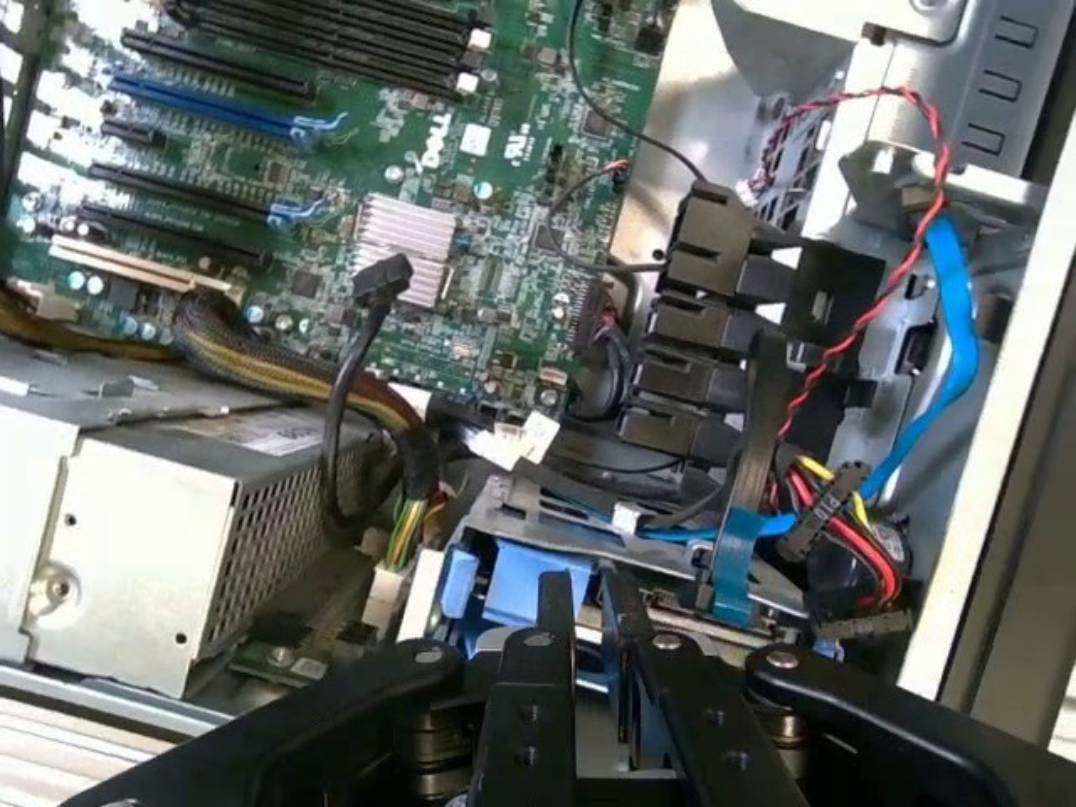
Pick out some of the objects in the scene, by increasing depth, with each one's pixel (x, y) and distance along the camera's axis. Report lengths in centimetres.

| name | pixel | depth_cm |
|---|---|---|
| black cable connector | [811, 527] | 14.6 |
| blue plastic latch | [733, 548] | 14.8 |
| silver power supply | [150, 513] | 17.5 |
| blue flat cable | [954, 276] | 18.2 |
| blue plastic latch | [458, 584] | 18.2 |
| blue plastic latch | [511, 596] | 18.7 |
| black cable connector | [384, 281] | 26.0 |
| silver heat sink | [385, 226] | 30.8 |
| green motherboard | [264, 153] | 31.7 |

